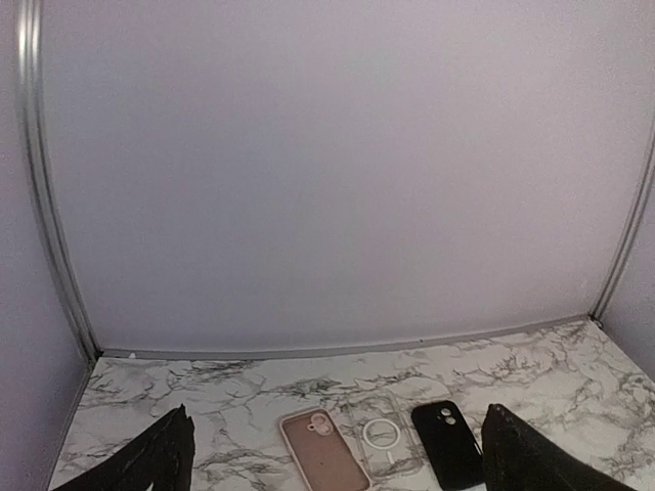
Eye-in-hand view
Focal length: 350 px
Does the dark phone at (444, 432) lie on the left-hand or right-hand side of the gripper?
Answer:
right
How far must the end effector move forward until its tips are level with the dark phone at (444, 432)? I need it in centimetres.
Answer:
23.2
